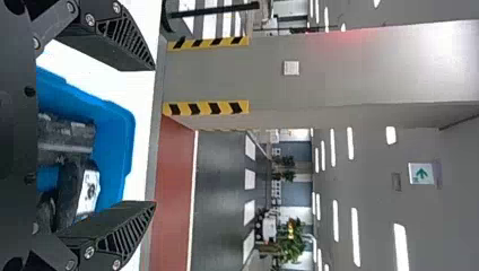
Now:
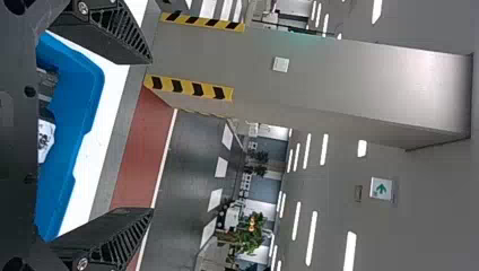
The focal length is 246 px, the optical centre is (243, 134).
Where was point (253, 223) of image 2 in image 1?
[292, 229]
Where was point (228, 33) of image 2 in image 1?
[234, 48]
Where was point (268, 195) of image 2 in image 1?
[301, 199]
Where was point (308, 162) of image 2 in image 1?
[337, 158]
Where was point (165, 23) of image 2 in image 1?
[173, 52]
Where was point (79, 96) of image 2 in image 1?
[115, 141]
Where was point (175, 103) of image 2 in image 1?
[195, 125]
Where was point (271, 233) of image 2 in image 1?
[312, 237]
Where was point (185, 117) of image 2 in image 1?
[207, 137]
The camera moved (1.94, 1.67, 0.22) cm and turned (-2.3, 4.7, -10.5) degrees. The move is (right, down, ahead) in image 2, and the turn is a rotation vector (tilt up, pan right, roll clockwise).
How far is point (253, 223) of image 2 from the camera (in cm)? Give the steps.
Same point in image 1: (292, 229)
Lens distortion: small
With the camera's turn undone = (292, 229) rotated by (2.3, -4.7, 10.5) degrees = (254, 222)
Shift in x = 254 - 253 = 1 px, too small to triangulate
Estimated depth ≈ 941.5 cm
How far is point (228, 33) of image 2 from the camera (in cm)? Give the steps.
Same point in image 1: (234, 48)
Lens distortion: small
With the camera's turn undone = (234, 48) rotated by (2.3, -4.7, 10.5) degrees = (231, 34)
Shift in x = 231 - 228 = 3 px, too small to triangulate
Estimated depth ≈ 219.8 cm
